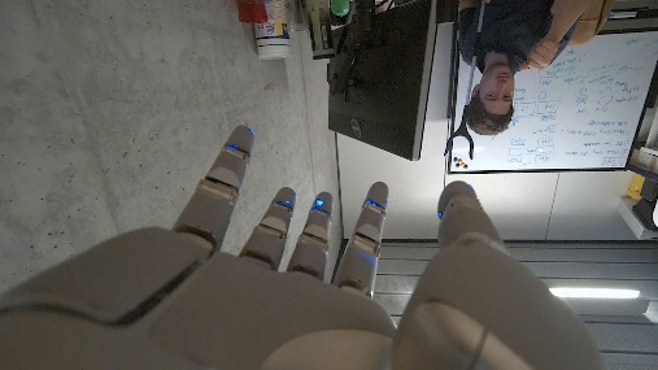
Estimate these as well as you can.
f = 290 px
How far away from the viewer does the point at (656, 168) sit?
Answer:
163.5 cm.
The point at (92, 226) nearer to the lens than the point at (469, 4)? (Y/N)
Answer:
Y.
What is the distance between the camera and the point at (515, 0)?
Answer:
110.1 cm.
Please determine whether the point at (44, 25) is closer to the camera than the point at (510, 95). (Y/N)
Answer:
Y.
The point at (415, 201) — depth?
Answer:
226.5 cm.
